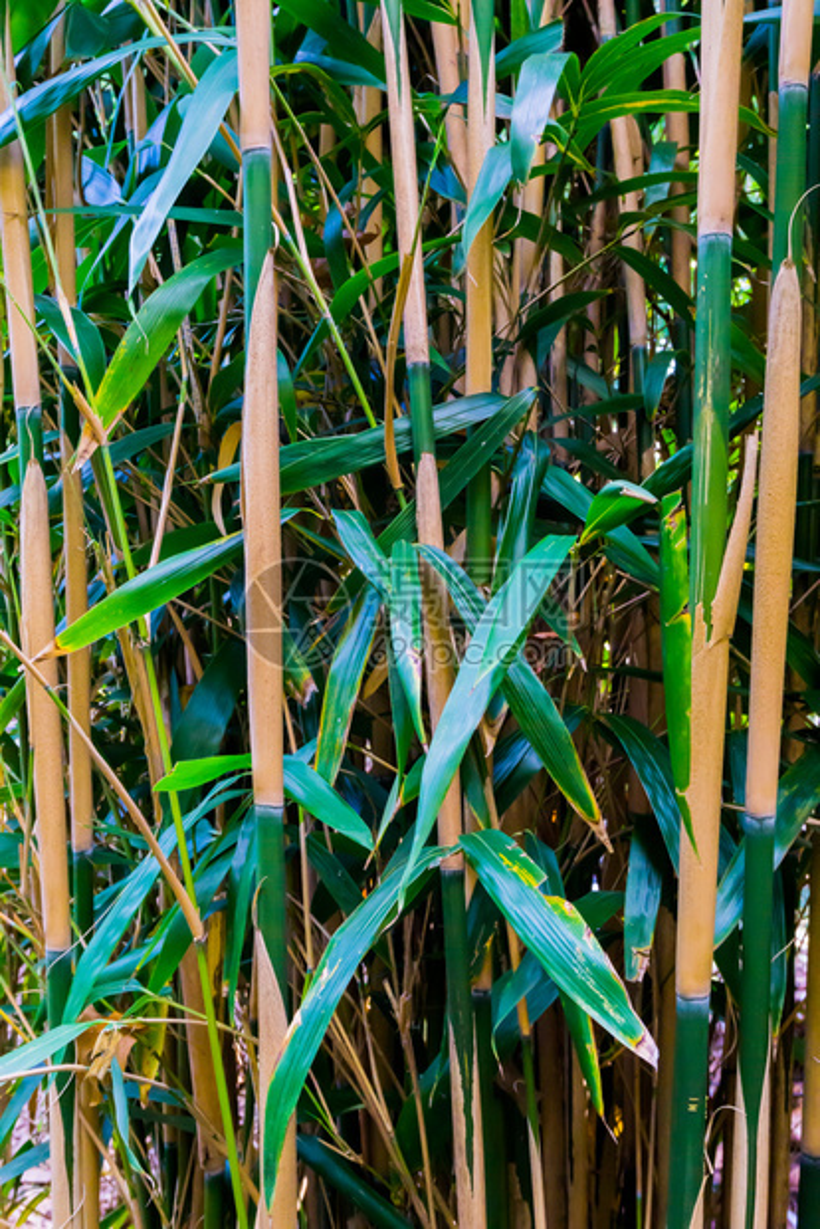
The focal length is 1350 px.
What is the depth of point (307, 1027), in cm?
85.9
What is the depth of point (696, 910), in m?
0.87
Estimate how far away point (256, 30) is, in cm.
87.1
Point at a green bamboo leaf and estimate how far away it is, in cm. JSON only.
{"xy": [325, 1002], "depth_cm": 86.6}
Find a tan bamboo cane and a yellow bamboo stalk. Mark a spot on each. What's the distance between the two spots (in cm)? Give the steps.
Tan bamboo cane: pixel (76, 667), depth ~ 112.2 cm
Yellow bamboo stalk: pixel (44, 770), depth ~ 107.1 cm
Gap across the image ~ 8.0 cm
Depth gap = 112.2 - 107.1 = 5.1 cm
Total distance = sqrt(gap across the image**2 + depth gap**2) = sqrt(8.0**2 + 5.1**2) = 9.5 cm
